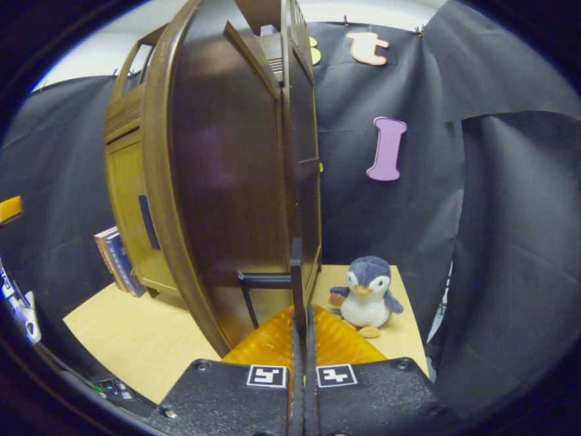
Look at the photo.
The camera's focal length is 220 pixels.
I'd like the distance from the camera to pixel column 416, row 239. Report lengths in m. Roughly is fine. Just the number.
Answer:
0.83
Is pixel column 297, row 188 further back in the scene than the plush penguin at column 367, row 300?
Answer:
No.
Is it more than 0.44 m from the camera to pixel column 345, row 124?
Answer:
Yes.
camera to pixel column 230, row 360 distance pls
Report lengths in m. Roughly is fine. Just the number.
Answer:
0.07
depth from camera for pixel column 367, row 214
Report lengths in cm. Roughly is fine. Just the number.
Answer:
86
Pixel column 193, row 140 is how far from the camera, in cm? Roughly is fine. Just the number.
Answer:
9
